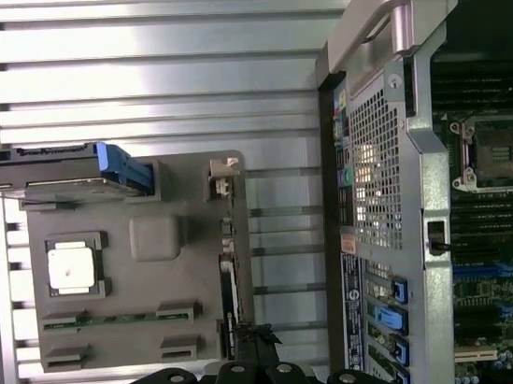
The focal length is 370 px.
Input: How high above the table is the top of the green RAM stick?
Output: 1.3 in
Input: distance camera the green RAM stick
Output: 13.7 in
